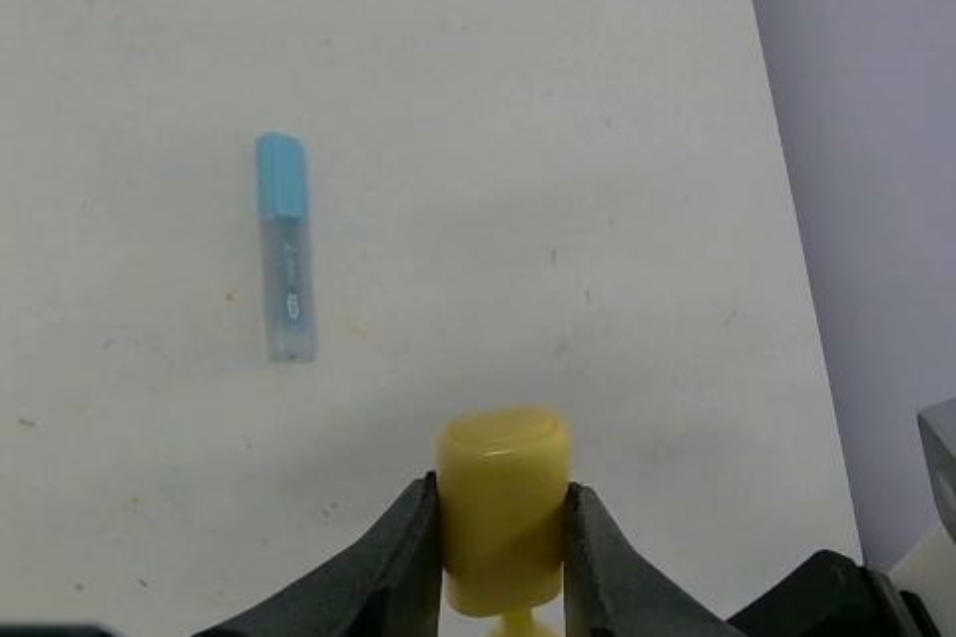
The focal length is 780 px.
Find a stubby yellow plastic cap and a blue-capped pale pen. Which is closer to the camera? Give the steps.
Stubby yellow plastic cap: pixel (502, 504), depth ≈ 13.5 cm
Blue-capped pale pen: pixel (283, 243), depth ≈ 39.9 cm
Compare the depths: 13.5 < 39.9
Closer to the camera: stubby yellow plastic cap
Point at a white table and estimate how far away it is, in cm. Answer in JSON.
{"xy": [560, 104], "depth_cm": 53.6}
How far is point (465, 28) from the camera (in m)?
0.492
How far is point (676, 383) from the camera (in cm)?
58.4
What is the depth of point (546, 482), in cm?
13.6
